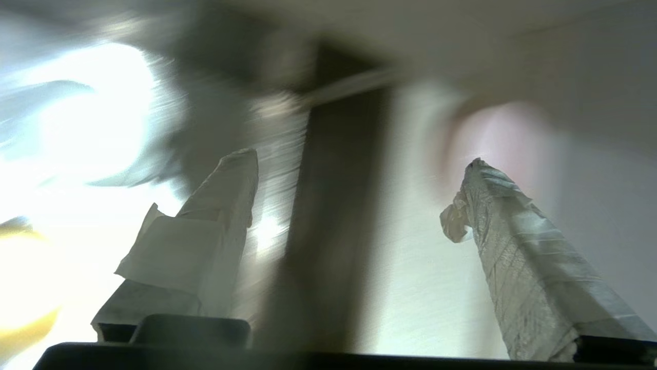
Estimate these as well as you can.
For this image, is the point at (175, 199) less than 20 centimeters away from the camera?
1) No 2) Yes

1

